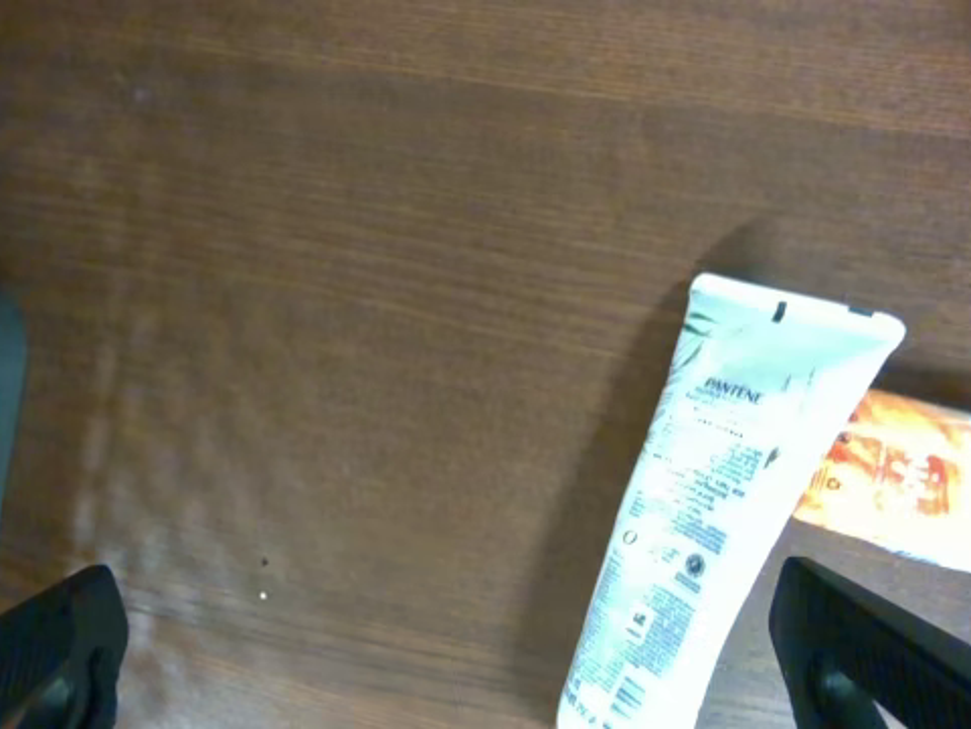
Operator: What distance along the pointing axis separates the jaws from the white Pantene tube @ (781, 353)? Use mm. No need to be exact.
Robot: 138 mm
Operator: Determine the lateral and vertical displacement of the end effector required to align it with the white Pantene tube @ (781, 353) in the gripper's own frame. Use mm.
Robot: 116 mm to the right / 25 mm down
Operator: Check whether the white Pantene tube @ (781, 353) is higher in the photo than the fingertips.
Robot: yes
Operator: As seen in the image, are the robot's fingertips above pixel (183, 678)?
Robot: yes
